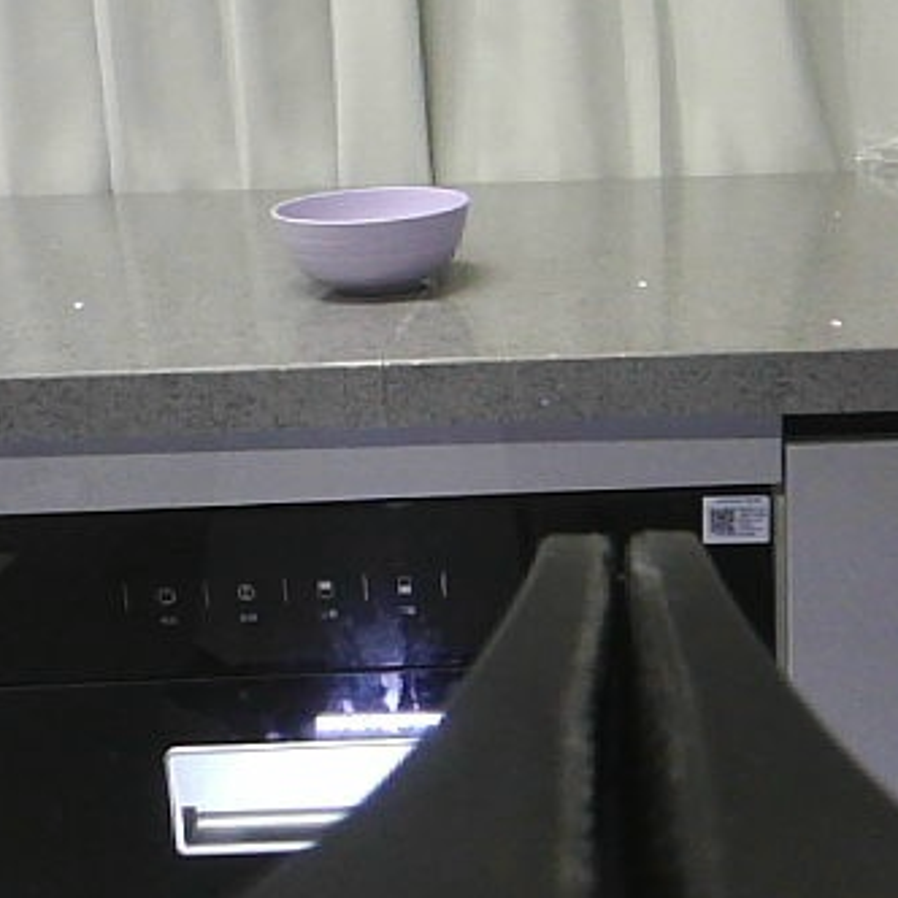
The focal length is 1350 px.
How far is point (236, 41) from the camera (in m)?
1.335
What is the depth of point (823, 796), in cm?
7.8
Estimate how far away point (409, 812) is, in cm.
7.5
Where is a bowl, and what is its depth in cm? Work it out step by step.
Pixel: (358, 239)
Edge pixels: (285, 240), (458, 240)
Size in the image = 458 - 285 = 173 px
True size ≈ 11.2 cm
Depth = focal length · true size / size in the image = 1350 · 11.2 / 173 = 87.4 cm
